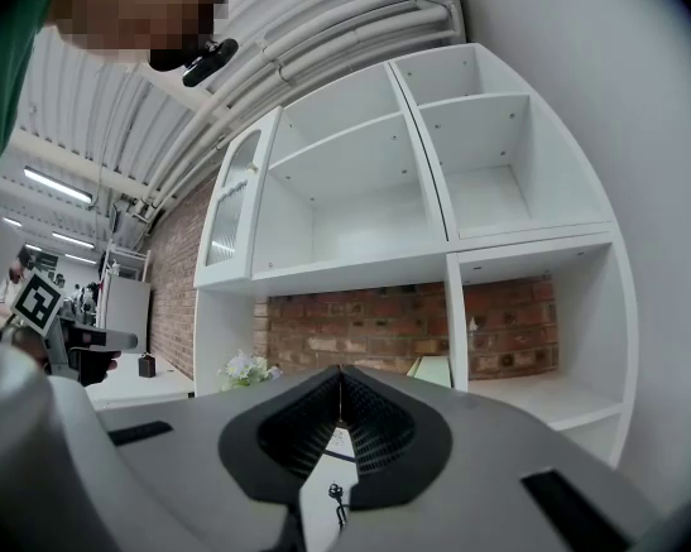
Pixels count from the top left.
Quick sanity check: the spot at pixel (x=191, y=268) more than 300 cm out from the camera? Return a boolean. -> false
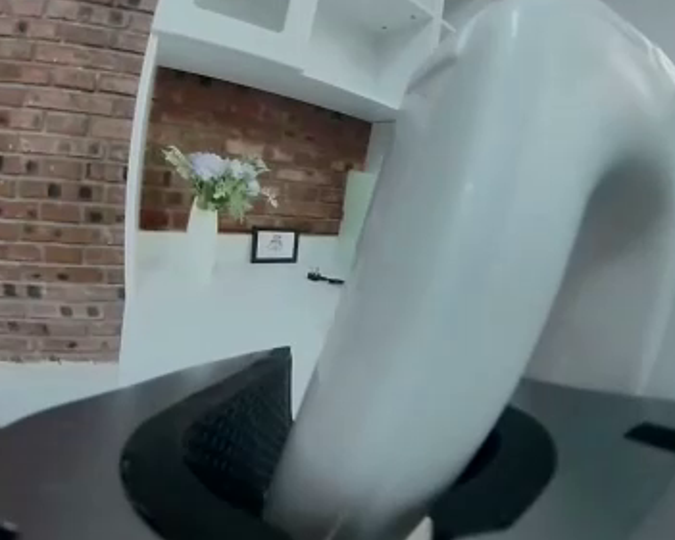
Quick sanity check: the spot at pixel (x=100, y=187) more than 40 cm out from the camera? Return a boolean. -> true
